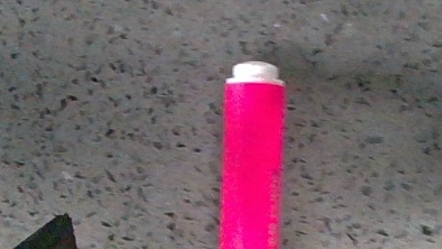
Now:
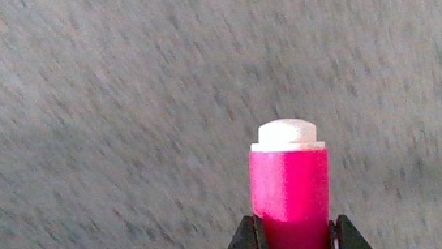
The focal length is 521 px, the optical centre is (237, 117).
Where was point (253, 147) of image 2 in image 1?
moved
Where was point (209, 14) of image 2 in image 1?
out of view
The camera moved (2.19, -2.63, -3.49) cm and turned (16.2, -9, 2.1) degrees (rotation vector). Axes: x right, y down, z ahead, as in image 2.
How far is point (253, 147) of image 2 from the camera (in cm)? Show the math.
In image 1: it moved, so can't triangulate
Depth by eye: about 9.9 cm
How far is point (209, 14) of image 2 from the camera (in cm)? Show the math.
In image 1: out of view, so can't triangulate
Depth by eye: about 21.6 cm
